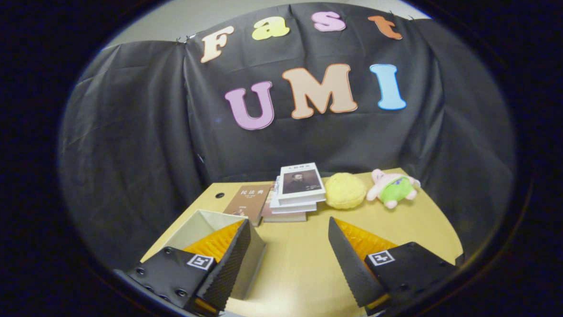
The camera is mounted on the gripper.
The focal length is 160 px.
**How much distance separates the camera from the wooden table at (301, 270)? Round it.**
29 cm

**So how much further back is the point at (196, 175) than the point at (291, 213), then? Round it.**
52 cm

**Find the distance between the point at (358, 219) and the camera. Round it.**
41 cm

**The point at (368, 201) nearer to the lens than the point at (315, 246)?**
no

**Tell me which of the point at (406, 233) and the point at (318, 149) sits nearer to the lens.**
the point at (406, 233)

